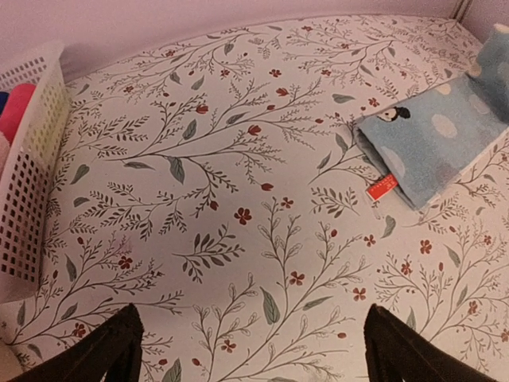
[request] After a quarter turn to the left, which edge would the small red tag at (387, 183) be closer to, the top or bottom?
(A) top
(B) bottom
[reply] A
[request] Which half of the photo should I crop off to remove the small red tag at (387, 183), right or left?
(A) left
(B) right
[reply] B
